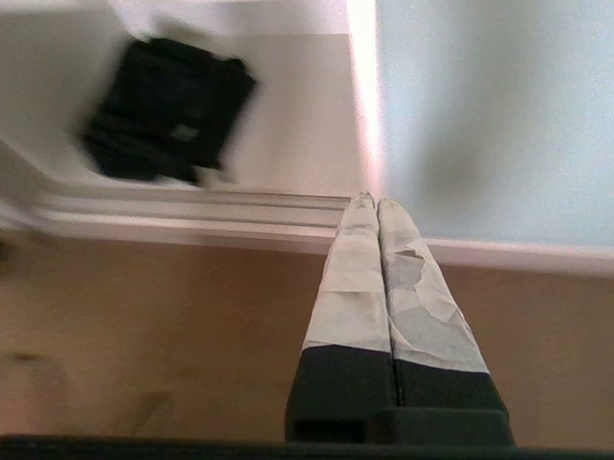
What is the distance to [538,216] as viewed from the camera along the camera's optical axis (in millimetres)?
667

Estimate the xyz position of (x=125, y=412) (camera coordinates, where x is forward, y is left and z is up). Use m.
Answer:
(0.828, 0.356, -0.358)

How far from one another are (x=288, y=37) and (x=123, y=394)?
930 mm

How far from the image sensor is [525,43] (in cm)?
39.7

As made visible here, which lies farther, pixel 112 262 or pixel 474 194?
pixel 112 262

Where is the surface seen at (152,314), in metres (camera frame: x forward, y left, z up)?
(0.909, 0.331, -0.183)

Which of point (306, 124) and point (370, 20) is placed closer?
point (370, 20)

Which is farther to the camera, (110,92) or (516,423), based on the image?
(110,92)

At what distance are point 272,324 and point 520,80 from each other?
63.2 centimetres

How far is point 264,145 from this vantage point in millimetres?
956

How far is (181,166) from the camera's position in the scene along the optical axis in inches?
36.02

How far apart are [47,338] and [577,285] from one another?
1.119 meters

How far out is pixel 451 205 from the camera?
679 mm

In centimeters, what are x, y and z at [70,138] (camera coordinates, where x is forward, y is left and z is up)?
(104.5, 57.6, 22.3)

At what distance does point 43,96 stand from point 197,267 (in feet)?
1.705

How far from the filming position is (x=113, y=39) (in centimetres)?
114.0

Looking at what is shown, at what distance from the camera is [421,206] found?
2.268ft

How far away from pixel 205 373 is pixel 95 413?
228 mm

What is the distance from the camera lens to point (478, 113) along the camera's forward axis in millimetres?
492

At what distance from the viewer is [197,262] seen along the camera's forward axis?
0.947m

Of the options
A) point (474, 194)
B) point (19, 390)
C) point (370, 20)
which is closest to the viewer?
point (370, 20)

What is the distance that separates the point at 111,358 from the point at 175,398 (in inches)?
6.80

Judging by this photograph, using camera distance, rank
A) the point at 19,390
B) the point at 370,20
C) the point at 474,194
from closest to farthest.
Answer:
the point at 370,20 < the point at 474,194 < the point at 19,390
